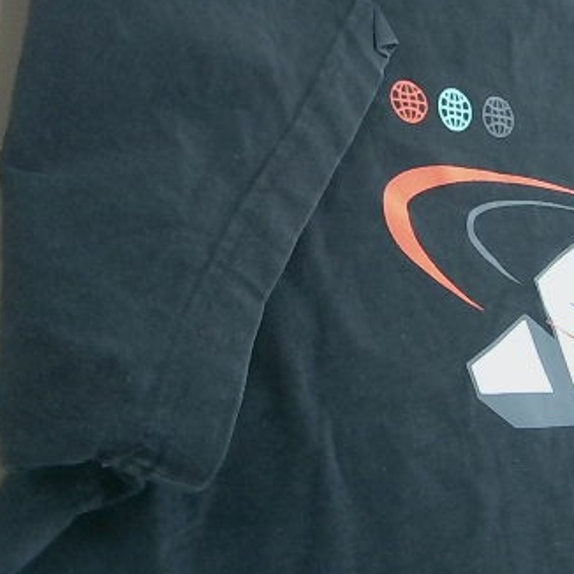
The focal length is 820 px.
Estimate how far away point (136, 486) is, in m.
0.233
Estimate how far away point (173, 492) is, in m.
0.245
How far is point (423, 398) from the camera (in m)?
0.300
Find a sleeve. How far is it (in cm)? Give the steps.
Location: (199, 74)
Edges: (8, 120), (334, 170)
Size in pixels = √((334 − 8)² + (170 − 120)²) = 330 px
Real size ≈ 10.8 cm
Depth = focal length × real size / size in pixels = 820 × 10.8 / 330 = 26.8 cm
